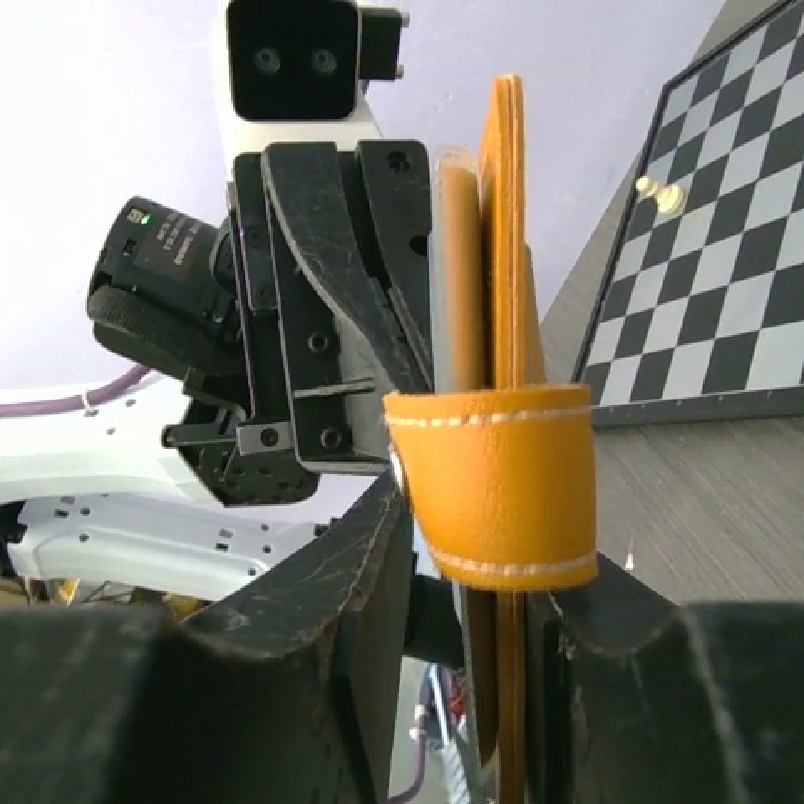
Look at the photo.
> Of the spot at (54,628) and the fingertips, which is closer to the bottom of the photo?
the spot at (54,628)
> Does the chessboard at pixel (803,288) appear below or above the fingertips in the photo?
above
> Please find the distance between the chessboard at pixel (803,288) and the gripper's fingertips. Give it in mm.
291 mm
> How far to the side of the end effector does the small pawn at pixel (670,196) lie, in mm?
145 mm right
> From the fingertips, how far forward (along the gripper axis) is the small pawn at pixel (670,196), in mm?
361 mm
